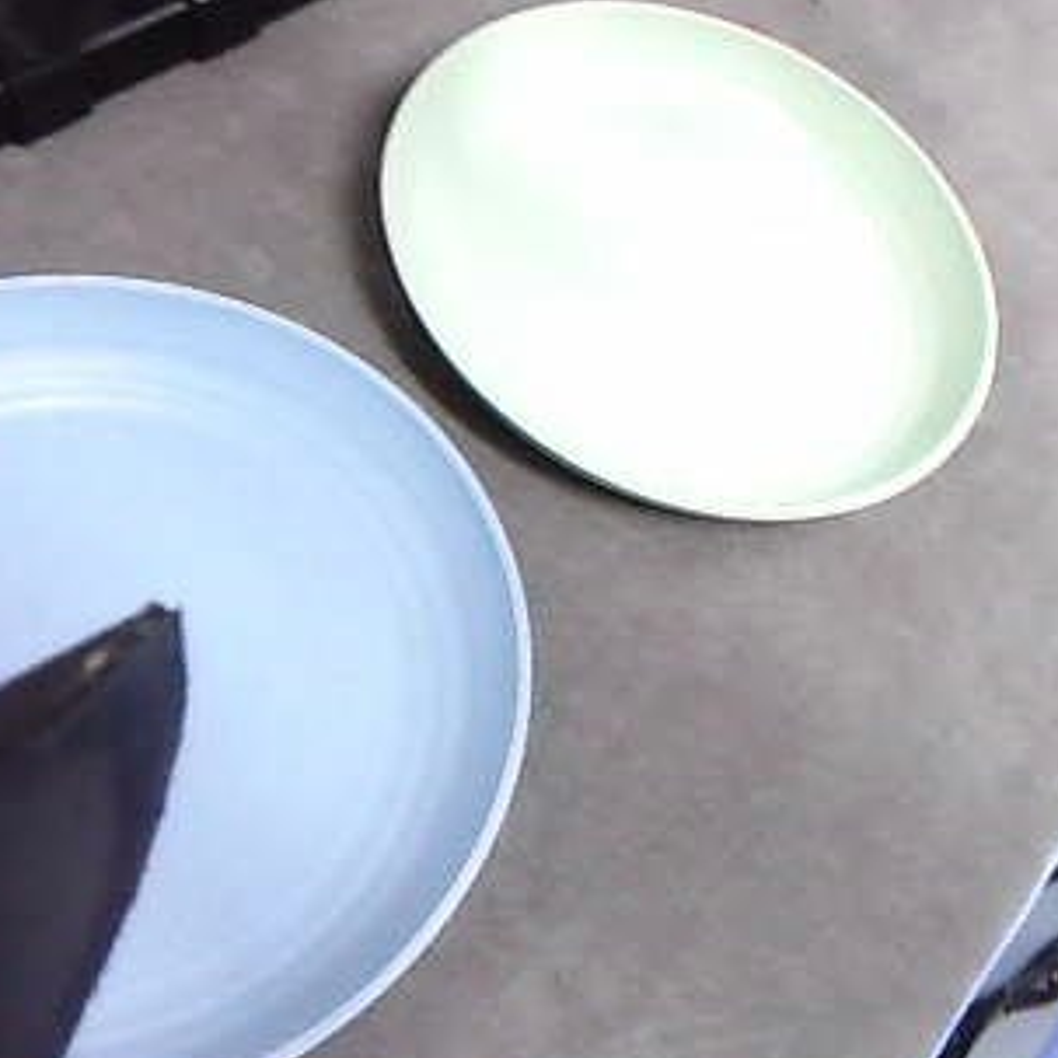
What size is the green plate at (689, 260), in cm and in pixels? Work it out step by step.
Real size ≈ 20.2 cm
Edge pixels: (395, 115), (979, 407)
Apparent size = √((979 − 395)² + (407 − 115)²) = 653 px
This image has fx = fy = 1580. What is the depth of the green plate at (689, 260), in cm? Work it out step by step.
Distance from the camera = focal length × real size ÷ apparent size = 1580 × 20.2 ÷ 653 = 48.9 cm
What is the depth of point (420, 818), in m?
0.364
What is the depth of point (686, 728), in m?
0.415
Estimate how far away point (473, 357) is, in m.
0.448
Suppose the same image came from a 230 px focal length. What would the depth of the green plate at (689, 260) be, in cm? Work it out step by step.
Distance from the camera = focal length × real size ÷ apparent size = 230 × 20.2 ÷ 653 = 7.1 cm
